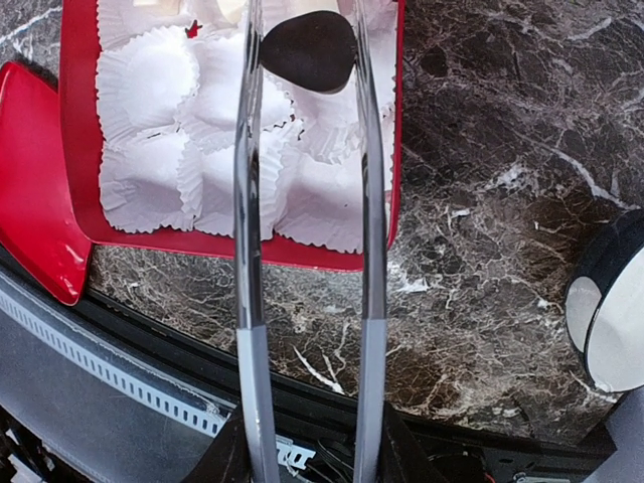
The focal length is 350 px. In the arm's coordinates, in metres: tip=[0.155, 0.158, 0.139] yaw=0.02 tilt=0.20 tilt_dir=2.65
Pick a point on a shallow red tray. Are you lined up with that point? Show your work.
Shallow red tray: at (41, 233)
Spot straight below the gripper: (350, 255)
Offset right in the image ≈ -0.288 m
Offset up in the image ≈ 0.001 m
Image right, in the arm's axes = (cos(yaw), sin(yaw)) = (cos(0.02), sin(0.02)) = (1.000, 0.020)
Image up, in the arm's axes = (-sin(yaw), cos(yaw)) = (-0.020, 1.000)
Move = offset right × image right + offset up × image up = -0.288 × (1.000, 0.020) + 0.001 × (-0.020, 1.000) = (-0.288, -0.005) m
Target = tip + move = (0.155, 0.158) + (-0.288, -0.005) = (-0.133, 0.153) m
Distance to move = √((-0.288)² + (-0.005)²) = 0.288 m
Lined up (within 0.02 m)? 0.288 ≥ 0.02, so no
